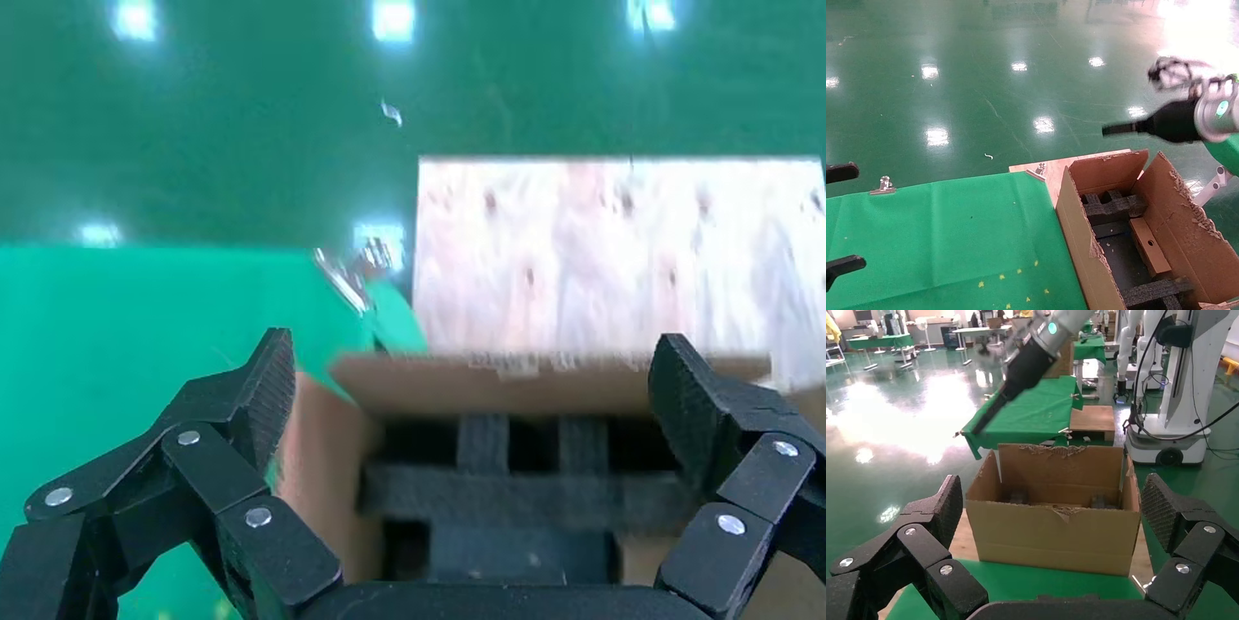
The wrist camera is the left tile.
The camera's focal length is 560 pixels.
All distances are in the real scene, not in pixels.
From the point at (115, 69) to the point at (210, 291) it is 0.280 metres.
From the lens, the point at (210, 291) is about 0.510 metres away.
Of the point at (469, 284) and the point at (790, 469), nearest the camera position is the point at (790, 469).
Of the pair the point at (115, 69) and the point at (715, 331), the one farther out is the point at (115, 69).
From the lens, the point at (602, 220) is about 0.494 metres away.
